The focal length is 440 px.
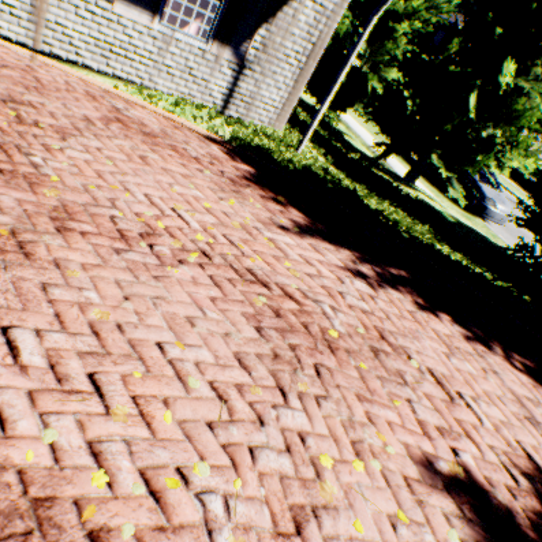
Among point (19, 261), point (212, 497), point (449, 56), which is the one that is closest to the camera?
point (212, 497)

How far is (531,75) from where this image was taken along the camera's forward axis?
12730 mm

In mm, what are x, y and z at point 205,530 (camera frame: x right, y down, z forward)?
(-360, 1390, 2285)

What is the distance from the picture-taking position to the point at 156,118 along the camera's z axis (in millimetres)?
6779

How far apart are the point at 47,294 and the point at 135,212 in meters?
1.61

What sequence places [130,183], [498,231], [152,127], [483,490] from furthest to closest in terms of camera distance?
[498,231]
[152,127]
[130,183]
[483,490]

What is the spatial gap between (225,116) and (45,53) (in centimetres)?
330

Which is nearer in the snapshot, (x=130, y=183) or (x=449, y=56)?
(x=130, y=183)

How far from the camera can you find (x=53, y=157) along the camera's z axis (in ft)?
15.0

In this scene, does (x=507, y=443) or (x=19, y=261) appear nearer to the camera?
(x=19, y=261)

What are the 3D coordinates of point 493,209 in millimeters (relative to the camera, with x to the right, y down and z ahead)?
(8263, -2303, 17692)

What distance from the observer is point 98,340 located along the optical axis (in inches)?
115

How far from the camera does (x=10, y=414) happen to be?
2255 mm

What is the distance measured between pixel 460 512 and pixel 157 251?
127 inches

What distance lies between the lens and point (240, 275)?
14.3 feet

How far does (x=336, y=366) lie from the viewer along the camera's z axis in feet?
12.9

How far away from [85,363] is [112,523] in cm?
102

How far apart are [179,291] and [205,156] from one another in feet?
10.7

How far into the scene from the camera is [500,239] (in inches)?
676

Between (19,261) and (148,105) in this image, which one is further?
(148,105)

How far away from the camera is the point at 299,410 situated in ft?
10.9

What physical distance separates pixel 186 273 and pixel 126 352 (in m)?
1.19

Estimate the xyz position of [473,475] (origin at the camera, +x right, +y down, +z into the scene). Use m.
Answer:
(1.62, 1.67, 3.74)
